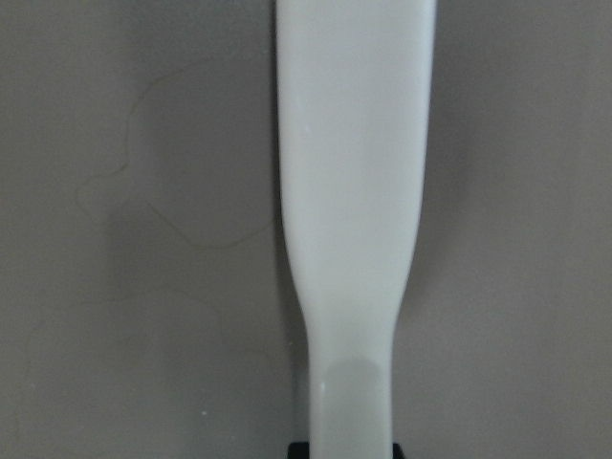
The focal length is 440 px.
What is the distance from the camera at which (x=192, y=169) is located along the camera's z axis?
0.17 m

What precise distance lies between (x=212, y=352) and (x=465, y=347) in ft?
0.36

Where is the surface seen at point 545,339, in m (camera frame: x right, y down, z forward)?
(0.105, 0.049, 0.194)

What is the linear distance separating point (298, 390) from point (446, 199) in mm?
102

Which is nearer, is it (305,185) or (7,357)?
(305,185)

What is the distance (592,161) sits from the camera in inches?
6.95

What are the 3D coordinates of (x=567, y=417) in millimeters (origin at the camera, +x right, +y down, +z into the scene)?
(121, 88, 204)

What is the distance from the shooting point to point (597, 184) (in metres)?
0.18

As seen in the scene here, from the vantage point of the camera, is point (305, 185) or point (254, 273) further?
point (254, 273)

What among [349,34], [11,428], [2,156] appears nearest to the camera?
[349,34]

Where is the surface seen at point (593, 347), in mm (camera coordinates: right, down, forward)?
(128, 53, 196)

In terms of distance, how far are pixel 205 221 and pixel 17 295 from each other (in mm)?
81

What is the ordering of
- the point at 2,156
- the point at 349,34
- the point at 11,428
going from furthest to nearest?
the point at 11,428, the point at 2,156, the point at 349,34

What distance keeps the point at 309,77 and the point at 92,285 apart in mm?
117

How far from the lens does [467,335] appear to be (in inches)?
7.52

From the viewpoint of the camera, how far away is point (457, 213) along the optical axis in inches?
7.01

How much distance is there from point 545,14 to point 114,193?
0.571 feet

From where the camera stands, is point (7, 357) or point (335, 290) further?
point (7, 357)

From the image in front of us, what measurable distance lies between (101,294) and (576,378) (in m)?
0.21

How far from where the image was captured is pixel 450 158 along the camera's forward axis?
17.3cm

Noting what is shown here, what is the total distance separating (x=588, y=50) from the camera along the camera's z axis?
16.7 cm

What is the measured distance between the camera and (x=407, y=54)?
144mm

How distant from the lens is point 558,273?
0.19 meters
